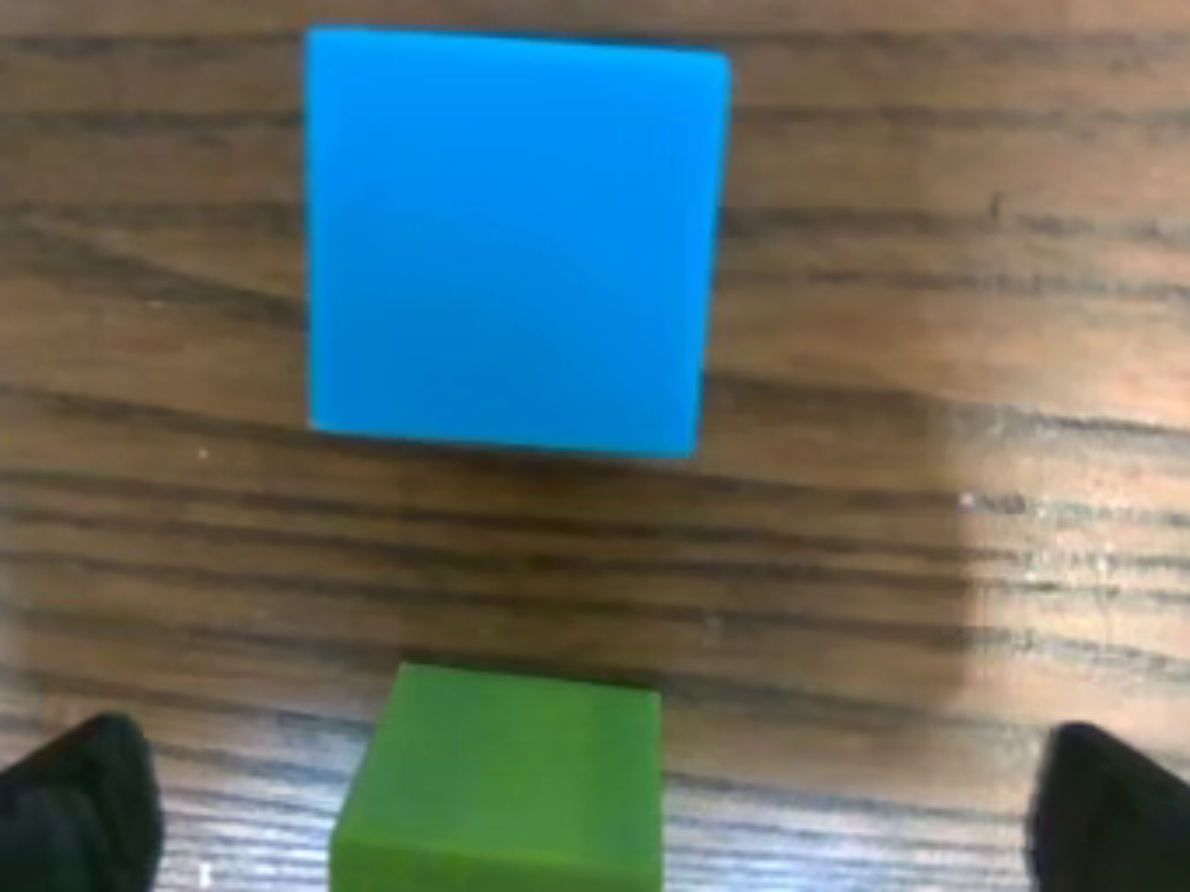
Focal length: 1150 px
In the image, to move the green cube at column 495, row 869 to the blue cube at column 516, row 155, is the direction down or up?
up
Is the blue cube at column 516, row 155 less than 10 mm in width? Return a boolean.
false
